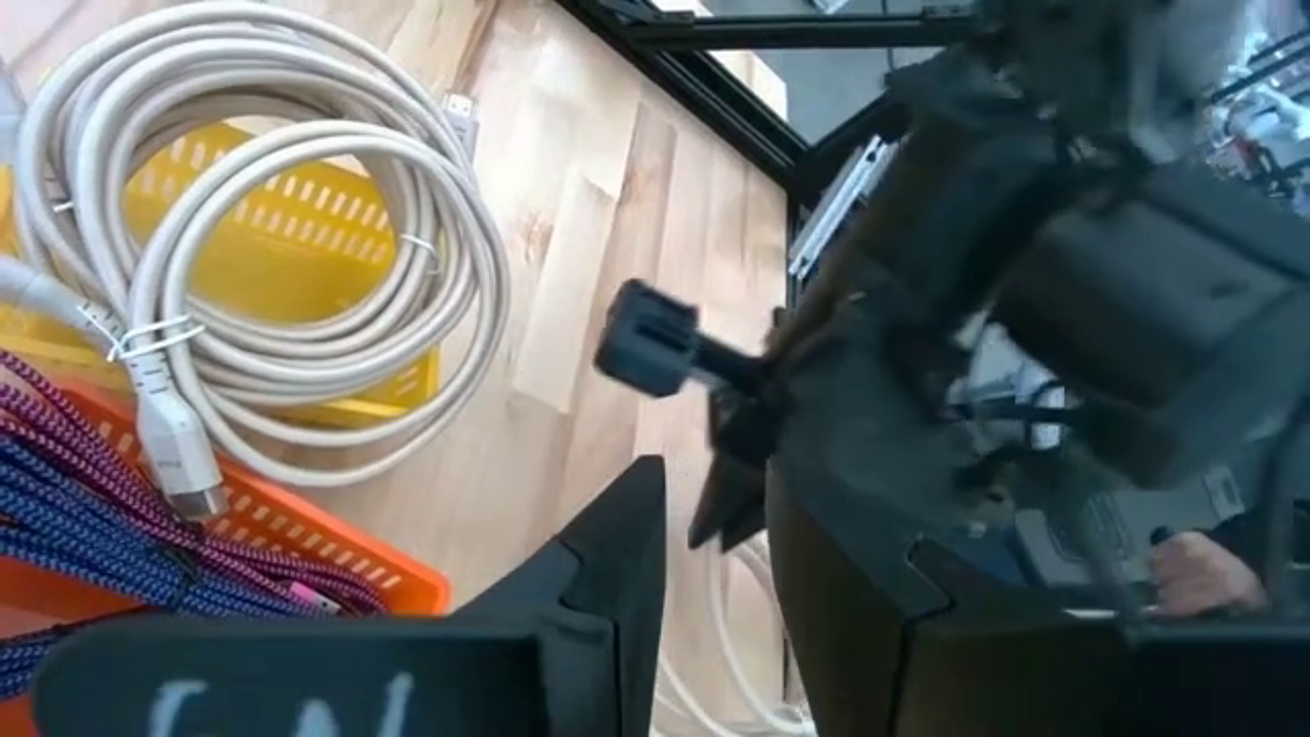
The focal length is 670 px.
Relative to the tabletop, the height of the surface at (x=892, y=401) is 22.3 centimeters.
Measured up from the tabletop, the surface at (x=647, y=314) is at 16.2 centimeters.
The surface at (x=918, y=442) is 22.4 centimeters above the tabletop.
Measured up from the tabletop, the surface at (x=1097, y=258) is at 29.1 centimeters.
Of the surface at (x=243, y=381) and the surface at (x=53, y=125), the surface at (x=53, y=125) is higher.
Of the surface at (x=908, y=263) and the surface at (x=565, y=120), the surface at (x=565, y=120) is lower.
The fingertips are 24.8 centimeters off the tabletop.
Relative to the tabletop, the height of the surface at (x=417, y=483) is 0.0 centimeters.
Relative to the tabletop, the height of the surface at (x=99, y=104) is 10.9 centimeters.
